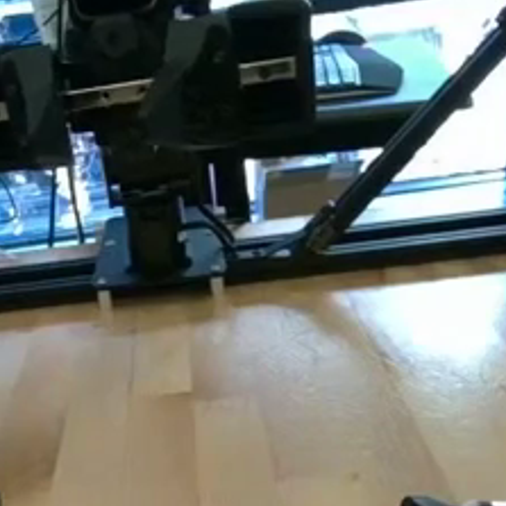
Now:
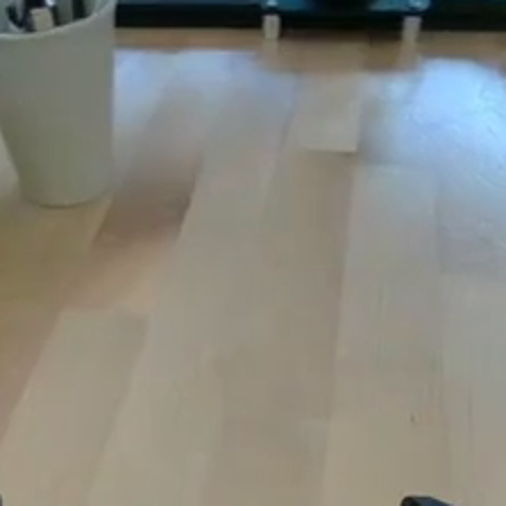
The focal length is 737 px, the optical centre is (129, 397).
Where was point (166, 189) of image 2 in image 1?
[35, 449]
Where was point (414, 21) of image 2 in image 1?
[218, 281]
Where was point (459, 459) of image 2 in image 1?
out of view
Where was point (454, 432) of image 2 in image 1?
out of view
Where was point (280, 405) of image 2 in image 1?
out of view
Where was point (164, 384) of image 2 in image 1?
out of view
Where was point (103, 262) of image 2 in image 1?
out of view
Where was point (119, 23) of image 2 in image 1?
out of view
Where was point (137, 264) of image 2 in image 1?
out of view
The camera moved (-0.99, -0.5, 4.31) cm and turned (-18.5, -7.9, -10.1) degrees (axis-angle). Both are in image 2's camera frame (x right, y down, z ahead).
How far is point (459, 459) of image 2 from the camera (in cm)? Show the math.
In image 1: out of view, so can't triangulate
Depth by eye ≈ 30.0 cm
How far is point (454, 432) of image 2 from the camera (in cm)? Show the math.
In image 1: out of view, so can't triangulate
Depth by eye ≈ 30.9 cm
